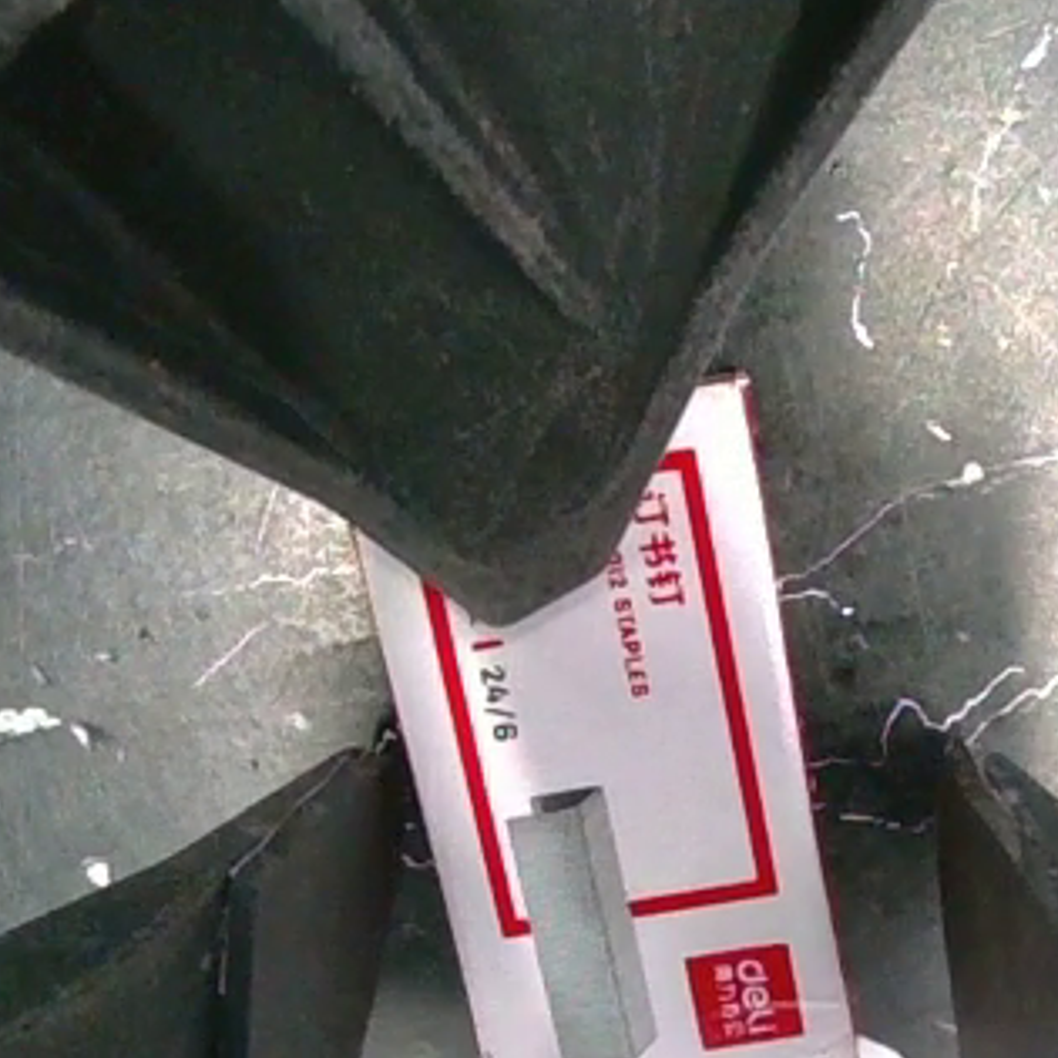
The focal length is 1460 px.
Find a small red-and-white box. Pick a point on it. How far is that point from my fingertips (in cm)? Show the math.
Where the fingertips would meet: at (657, 782), depth: about 14.9 cm
Small red-and-white box: at (599, 720), depth: about 14.1 cm
Ahead = object depth - fingertip depth = 14.1 - 14.9 = -0.8 cm
Right of the fingertips: about -0.5 cm
Down from the fingertips: about -0.7 cm
Distance = sqrt(ahead^2 + right^2 + down^2) = sqrt((-0.8)^2 + (-0.5)^2 + (-0.7)^2) = 1.2 cm
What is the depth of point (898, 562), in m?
0.148
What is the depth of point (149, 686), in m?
0.151
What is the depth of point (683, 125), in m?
0.090
